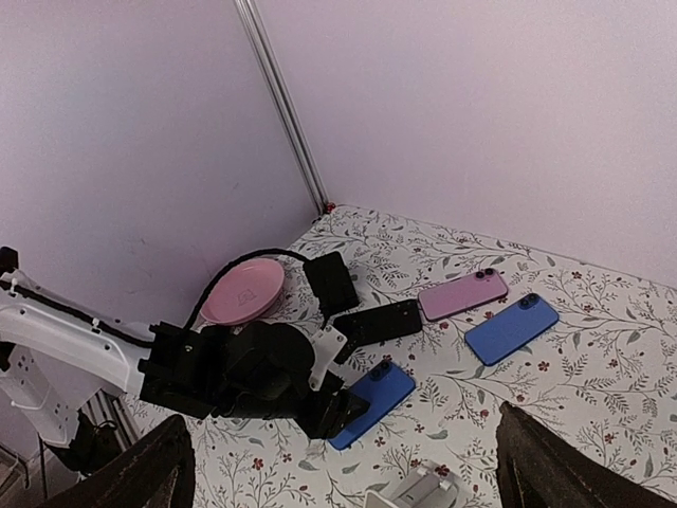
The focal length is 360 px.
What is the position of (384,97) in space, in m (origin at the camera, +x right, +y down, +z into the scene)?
(0.084, -0.289, 0.633)

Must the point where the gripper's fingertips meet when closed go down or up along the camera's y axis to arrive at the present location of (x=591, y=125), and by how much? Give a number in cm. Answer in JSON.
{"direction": "up", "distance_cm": 23.2}

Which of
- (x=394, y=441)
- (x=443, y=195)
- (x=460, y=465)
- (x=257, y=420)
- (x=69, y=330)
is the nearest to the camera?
(x=69, y=330)

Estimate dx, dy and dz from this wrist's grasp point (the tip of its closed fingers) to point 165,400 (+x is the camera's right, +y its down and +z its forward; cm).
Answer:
(-16.6, 8.8, 20.1)

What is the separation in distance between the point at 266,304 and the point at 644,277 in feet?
2.28

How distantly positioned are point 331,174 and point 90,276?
2.000 feet

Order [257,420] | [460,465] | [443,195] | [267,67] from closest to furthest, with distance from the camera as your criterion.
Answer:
[460,465], [257,420], [443,195], [267,67]

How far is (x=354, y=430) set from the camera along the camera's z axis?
448mm

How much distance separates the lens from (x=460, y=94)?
528mm

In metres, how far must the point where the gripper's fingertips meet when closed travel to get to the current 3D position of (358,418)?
0.41

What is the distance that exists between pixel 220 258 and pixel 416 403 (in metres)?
0.56

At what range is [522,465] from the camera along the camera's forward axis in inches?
3.05

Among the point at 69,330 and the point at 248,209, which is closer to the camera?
the point at 69,330

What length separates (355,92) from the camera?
0.67m

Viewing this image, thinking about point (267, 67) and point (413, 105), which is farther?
point (267, 67)

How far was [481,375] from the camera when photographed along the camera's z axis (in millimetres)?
458

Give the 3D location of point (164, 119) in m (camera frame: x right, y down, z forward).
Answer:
(-0.353, -0.268, 0.634)

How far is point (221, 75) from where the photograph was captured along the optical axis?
692mm

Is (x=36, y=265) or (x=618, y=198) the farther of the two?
(x=36, y=265)

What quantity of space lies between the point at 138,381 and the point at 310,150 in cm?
72.4

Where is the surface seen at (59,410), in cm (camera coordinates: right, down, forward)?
(-39.5, 22.3, 36.8)

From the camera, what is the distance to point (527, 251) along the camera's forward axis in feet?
1.99

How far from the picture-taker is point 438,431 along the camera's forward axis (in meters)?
0.42

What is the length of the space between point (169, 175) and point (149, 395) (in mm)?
517

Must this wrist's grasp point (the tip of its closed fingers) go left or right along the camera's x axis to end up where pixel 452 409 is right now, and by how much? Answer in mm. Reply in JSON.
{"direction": "right", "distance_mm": 148}

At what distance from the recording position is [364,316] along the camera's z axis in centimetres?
60.6

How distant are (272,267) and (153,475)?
0.71 meters
